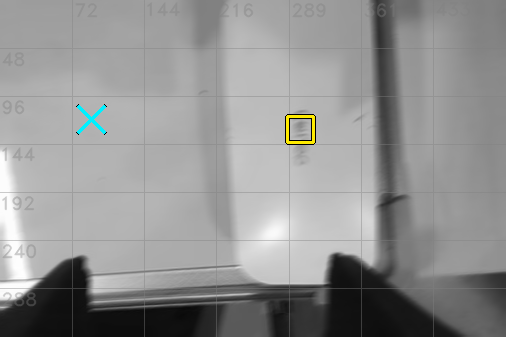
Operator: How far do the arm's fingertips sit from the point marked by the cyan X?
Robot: Approx. 0.162 meters.
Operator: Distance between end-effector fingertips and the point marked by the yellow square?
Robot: Approx. 0.109 meters.
